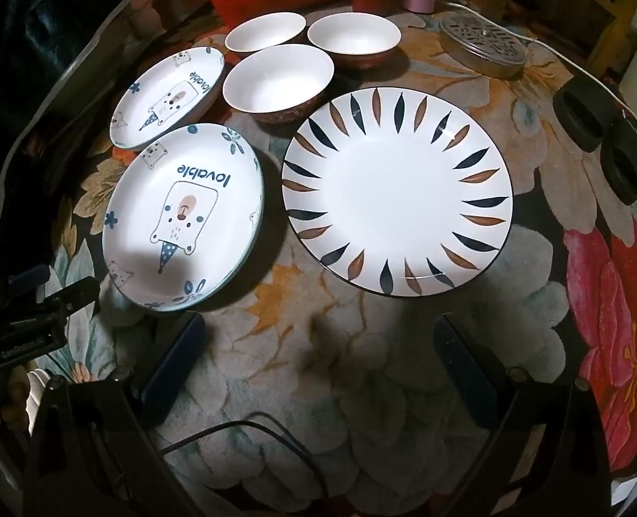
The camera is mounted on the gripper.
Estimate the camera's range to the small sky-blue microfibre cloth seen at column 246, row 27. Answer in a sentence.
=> I'd need a view that shows the small sky-blue microfibre cloth, and this one doesn't.
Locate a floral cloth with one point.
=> column 320, row 385
